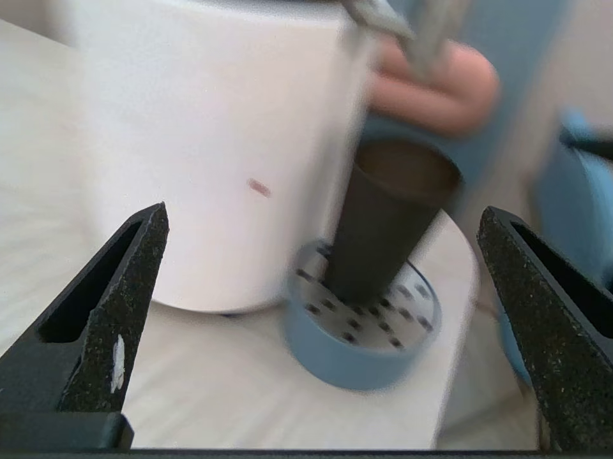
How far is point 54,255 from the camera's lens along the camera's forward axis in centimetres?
39.4

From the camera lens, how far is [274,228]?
310 millimetres

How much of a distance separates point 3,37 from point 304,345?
93.5 centimetres

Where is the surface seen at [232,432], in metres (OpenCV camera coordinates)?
(-0.053, 0.145, 0.291)

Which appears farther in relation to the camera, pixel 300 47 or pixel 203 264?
pixel 203 264

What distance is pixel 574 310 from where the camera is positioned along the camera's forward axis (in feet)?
0.272

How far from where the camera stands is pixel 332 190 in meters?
0.341

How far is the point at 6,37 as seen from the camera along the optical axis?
83.1 centimetres

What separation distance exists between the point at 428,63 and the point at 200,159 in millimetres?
153

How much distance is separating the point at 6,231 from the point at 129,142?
24.6 centimetres

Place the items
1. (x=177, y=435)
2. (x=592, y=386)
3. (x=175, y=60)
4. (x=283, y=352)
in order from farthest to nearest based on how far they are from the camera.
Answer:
1. (x=283, y=352)
2. (x=177, y=435)
3. (x=175, y=60)
4. (x=592, y=386)

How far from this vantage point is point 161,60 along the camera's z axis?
23.1cm

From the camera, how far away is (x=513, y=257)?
105 millimetres

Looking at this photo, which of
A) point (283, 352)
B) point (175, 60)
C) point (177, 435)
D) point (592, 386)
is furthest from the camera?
point (283, 352)

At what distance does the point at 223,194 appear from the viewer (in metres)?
0.282

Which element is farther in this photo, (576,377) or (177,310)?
(177,310)

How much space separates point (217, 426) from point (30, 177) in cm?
39.0

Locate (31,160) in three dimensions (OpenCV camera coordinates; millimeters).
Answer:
(-352, -89, 513)

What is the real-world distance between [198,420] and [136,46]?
25.0 cm

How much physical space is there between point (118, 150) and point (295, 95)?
0.126 metres

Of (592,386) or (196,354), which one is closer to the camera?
(592,386)

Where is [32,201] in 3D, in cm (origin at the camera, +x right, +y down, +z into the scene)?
(-30.9, -3.1, 45.2)

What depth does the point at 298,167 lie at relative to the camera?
284 millimetres
